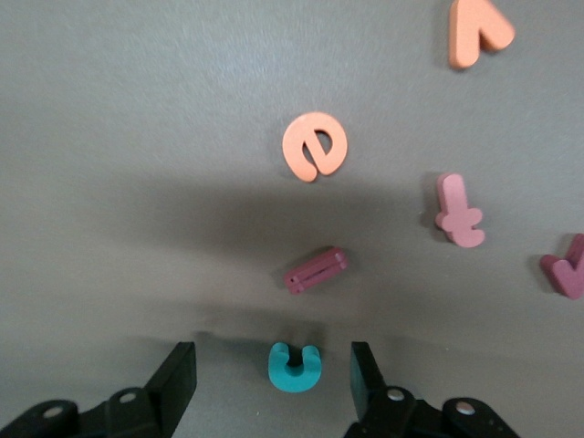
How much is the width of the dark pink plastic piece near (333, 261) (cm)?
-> 1.0 cm
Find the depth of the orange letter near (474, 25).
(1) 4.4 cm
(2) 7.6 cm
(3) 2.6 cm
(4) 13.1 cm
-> (4) 13.1 cm
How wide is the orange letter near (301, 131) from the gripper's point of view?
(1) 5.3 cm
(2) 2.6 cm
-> (2) 2.6 cm
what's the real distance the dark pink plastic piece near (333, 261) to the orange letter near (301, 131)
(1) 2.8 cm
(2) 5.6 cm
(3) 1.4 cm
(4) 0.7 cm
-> (2) 5.6 cm
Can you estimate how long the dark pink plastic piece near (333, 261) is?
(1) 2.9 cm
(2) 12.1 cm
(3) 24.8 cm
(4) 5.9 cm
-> (1) 2.9 cm
